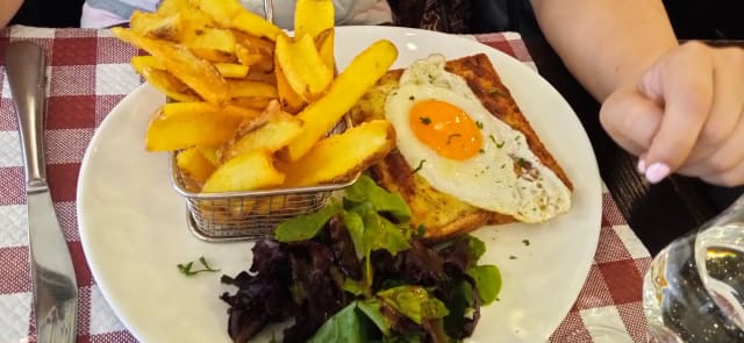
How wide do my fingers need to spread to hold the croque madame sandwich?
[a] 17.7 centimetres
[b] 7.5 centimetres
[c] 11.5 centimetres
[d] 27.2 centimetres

[c] 11.5 centimetres

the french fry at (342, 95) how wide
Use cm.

1.4 centimetres

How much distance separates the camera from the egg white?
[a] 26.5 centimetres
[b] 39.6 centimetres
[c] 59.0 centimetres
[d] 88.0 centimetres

[c] 59.0 centimetres

